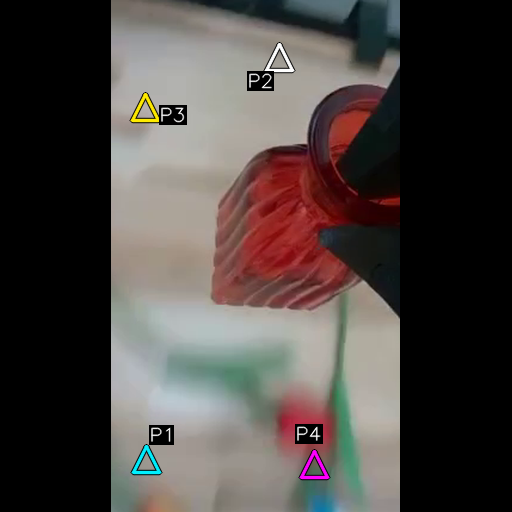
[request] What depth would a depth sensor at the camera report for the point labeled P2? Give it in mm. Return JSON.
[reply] {"answer_mm": 314}
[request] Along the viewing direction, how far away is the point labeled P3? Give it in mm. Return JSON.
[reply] {"answer_mm": 299}
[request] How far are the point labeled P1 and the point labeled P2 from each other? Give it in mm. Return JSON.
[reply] {"answer_mm": 334}
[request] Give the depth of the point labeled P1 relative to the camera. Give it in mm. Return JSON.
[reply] {"answer_mm": 297}
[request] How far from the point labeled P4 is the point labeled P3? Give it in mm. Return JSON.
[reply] {"answer_mm": 313}
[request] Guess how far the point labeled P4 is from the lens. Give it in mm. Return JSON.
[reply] {"answer_mm": 311}
